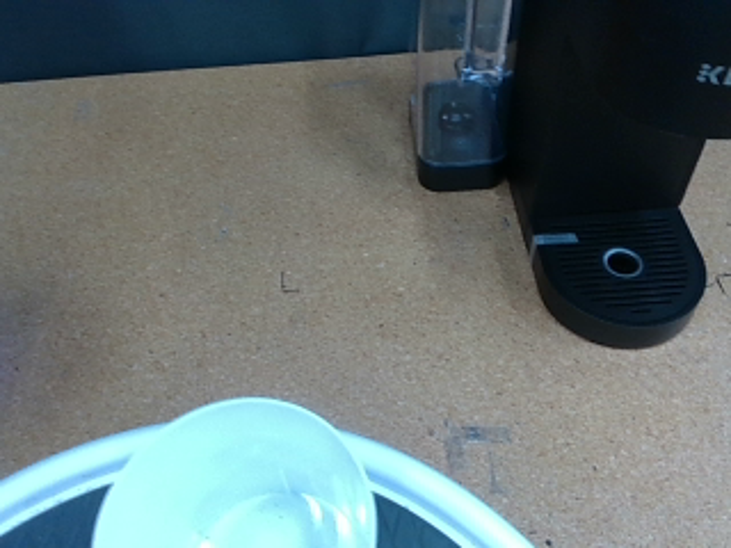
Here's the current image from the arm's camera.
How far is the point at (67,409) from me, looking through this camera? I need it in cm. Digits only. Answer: 49.4
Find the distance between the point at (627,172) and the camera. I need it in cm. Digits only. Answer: 52.2
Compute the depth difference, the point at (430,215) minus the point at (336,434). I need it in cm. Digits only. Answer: 40.7
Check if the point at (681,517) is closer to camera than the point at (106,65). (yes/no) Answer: Yes
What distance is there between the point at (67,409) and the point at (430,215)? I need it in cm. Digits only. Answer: 31.9
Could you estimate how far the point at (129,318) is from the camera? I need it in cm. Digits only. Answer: 54.2
